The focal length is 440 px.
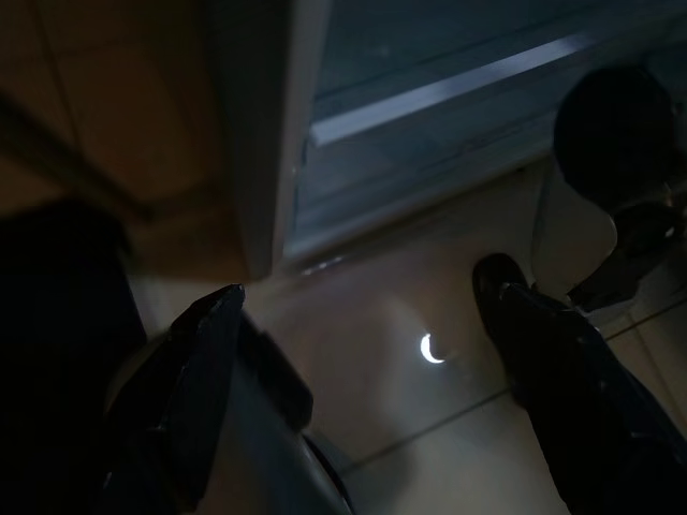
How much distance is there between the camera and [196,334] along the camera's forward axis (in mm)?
83

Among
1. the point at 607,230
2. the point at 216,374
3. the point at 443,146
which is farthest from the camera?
the point at 443,146

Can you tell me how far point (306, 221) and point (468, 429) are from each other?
38.6cm

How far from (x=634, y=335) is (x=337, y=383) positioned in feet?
1.629

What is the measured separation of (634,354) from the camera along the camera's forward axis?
0.698 meters

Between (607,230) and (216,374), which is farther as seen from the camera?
(607,230)

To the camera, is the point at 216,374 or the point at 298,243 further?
the point at 298,243

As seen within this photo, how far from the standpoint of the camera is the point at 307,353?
606mm

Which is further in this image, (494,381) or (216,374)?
(494,381)

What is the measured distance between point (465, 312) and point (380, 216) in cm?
20.3

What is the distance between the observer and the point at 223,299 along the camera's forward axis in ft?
0.321

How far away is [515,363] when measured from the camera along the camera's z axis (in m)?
0.098

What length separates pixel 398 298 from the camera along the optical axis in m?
0.636

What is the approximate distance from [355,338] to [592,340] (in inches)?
21.58

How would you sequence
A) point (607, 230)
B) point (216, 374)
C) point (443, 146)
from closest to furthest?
point (216, 374) < point (607, 230) < point (443, 146)

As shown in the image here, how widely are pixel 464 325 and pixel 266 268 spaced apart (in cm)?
30.2

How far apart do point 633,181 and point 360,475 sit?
1.615 feet

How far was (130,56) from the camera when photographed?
79.2 cm

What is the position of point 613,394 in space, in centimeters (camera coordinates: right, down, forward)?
(4.2, 2.2, 6.9)

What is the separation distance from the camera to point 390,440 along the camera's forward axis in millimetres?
599

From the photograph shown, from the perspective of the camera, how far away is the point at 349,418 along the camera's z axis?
0.599m

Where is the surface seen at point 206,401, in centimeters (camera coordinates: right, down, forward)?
(-2.7, 2.8, 8.3)

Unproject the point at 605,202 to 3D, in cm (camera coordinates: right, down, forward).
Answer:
(19.7, -4.1, 33.0)
